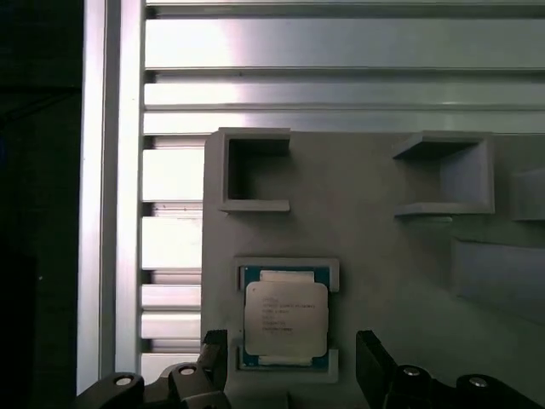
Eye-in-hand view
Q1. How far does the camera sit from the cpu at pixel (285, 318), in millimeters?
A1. about 174 mm

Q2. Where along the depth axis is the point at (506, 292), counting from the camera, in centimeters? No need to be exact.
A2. about 15 cm

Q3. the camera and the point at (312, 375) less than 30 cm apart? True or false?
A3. true

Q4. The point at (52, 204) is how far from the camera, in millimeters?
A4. about 1043 mm

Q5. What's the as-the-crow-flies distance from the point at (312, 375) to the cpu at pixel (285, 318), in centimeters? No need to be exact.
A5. about 3 cm

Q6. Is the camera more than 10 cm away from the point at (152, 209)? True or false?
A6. true

